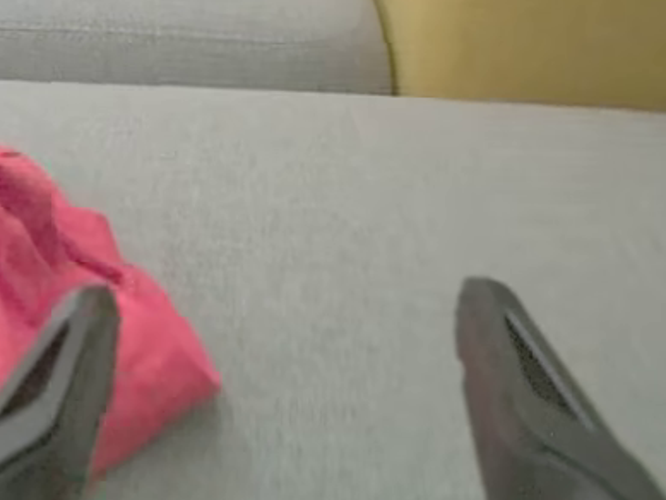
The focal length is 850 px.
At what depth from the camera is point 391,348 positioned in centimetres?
30.3

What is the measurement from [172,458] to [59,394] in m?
0.18

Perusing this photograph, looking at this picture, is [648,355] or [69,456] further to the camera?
[648,355]

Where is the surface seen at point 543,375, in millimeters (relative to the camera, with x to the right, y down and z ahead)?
(23, 14, 96)

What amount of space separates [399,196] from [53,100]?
7.14 inches

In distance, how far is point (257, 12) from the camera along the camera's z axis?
61.3 centimetres

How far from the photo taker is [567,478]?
0.271 ft

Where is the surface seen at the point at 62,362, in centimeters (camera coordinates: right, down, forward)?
(-2.9, 1.2, 9.2)

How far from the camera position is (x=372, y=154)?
0.40 metres

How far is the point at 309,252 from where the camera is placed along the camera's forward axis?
337 millimetres

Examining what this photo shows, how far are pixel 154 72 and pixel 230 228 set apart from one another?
287 millimetres

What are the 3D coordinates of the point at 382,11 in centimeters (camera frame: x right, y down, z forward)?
(4.2, -19.6, 68.3)

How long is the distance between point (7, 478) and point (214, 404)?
200mm

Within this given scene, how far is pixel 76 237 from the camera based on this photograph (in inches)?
10.55

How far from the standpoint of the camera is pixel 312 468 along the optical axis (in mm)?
264

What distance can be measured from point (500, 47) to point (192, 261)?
0.32 metres

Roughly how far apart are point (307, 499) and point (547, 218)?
18.2cm

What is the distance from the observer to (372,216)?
361mm

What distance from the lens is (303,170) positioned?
15.09 inches
